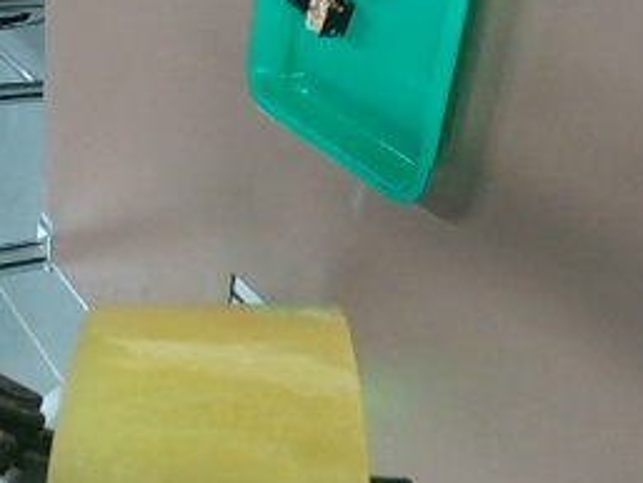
The camera is separated from the surface at (489, 178) by 73 cm.
From where the picture was taken, the surface at (191, 211) is about 114 cm away.
In the depth comparison of the surface at (236, 384) and the surface at (636, 379), the closer one is the surface at (236, 384).
The surface at (599, 321) has a depth from the camera of 67 cm.
The surface at (21, 459) lies at roughly 30 cm from the camera.
Going straight from the surface at (236, 384) to the surface at (138, 63) covers 109 cm.
